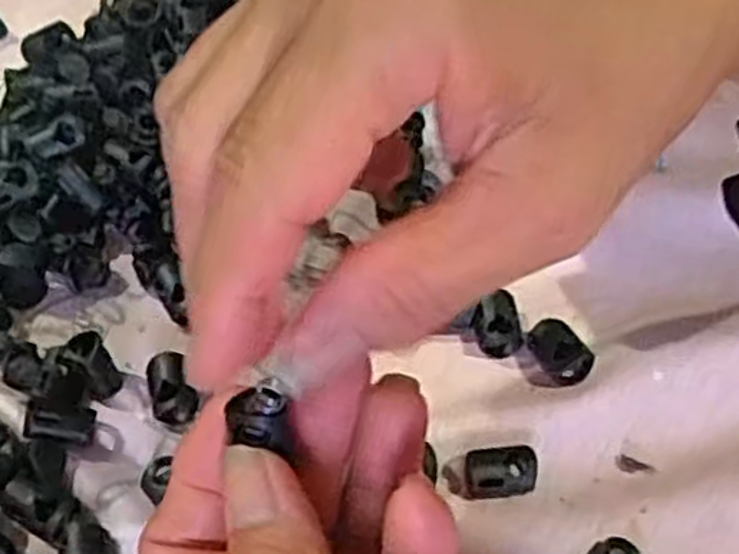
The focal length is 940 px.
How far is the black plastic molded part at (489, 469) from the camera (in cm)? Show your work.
Endpoints: (440, 477), (538, 468)
True size ≈ 2.8 cm
Apparent size = √((538 - 440)² + (477 - 468)²) = 98 px
Distance from the camera = focal length × true size / apparent size = 940 × 2.8 / 98 = 26.9 cm
